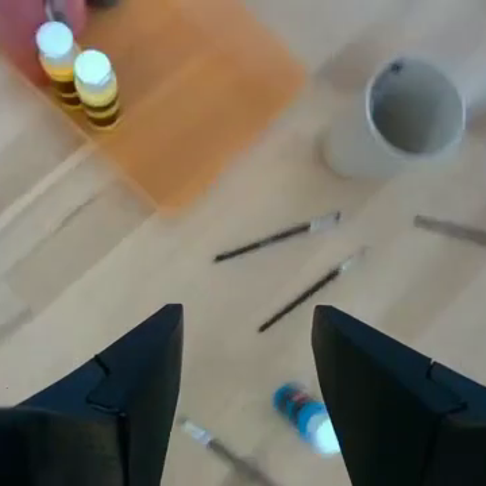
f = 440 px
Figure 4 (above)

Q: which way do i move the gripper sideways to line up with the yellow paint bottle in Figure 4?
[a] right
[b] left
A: b
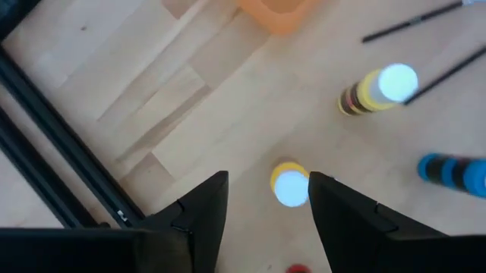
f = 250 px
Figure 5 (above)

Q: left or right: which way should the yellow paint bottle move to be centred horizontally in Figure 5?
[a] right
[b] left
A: b
